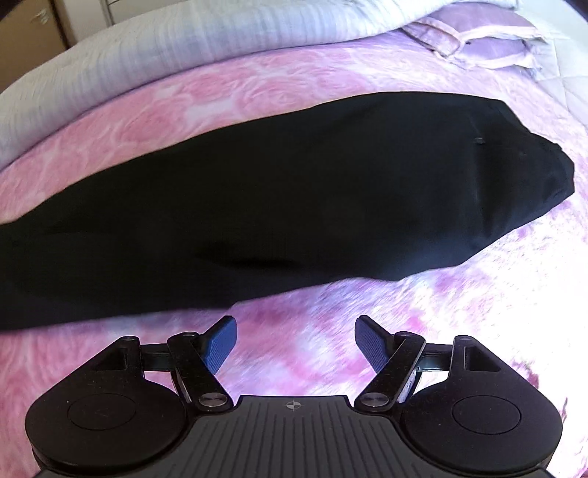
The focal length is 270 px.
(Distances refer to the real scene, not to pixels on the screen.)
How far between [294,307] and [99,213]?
0.23 metres

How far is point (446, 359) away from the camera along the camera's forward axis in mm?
79

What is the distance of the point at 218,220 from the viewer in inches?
9.35

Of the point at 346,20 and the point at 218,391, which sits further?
the point at 346,20

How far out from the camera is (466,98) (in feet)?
1.21

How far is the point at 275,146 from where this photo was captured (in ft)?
0.91

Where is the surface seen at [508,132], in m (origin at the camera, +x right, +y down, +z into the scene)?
(0.373, -0.209, 0.325)

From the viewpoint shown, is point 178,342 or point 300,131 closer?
point 178,342

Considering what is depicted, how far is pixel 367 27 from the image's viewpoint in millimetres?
468

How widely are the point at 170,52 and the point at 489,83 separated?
2.315ft

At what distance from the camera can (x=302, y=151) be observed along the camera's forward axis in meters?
0.27

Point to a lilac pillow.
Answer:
(477, 43)

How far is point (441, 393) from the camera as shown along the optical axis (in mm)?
56

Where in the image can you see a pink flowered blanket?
(220, 92)

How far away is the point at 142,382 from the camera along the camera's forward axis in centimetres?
6.1

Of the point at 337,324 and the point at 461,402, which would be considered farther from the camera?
the point at 337,324

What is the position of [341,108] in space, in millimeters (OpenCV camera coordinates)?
(64, -182, 306)

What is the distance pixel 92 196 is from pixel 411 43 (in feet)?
2.58

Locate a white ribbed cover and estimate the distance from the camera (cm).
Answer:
(165, 40), 36.9 cm

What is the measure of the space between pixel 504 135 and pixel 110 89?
2.356ft
